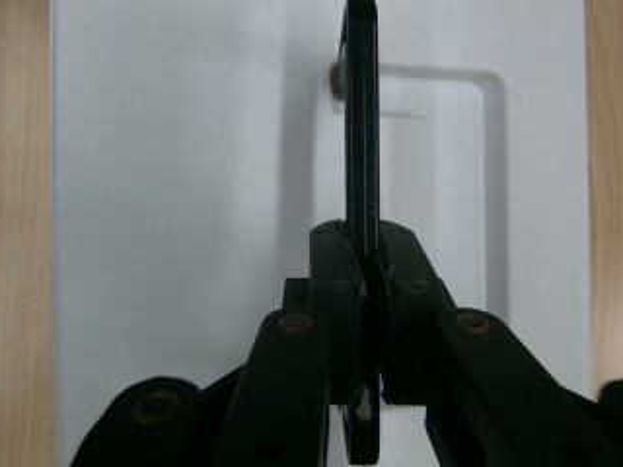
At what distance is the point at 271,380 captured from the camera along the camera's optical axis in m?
0.062

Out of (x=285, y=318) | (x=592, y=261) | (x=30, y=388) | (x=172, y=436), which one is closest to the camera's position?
(x=172, y=436)

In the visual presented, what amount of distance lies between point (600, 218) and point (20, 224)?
0.385 m

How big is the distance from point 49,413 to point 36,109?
0.181 m

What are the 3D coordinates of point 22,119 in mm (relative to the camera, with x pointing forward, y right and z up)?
(254, -171, 68)

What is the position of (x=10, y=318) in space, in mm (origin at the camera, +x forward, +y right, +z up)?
(252, -177, -50)

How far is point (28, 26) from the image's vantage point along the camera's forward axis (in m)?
0.254

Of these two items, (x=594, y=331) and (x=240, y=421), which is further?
(x=594, y=331)

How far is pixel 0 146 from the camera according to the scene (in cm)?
25.2

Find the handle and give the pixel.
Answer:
(361, 146)

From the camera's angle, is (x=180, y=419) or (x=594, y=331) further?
(x=594, y=331)

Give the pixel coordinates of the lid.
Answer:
(207, 195)

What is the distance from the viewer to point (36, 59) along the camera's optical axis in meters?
0.254

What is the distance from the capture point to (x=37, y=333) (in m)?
0.254

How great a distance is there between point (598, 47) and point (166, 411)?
0.374 meters

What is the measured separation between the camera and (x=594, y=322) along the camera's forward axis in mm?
299

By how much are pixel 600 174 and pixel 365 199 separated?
28.8cm

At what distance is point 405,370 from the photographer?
82 mm

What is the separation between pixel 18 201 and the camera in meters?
0.253
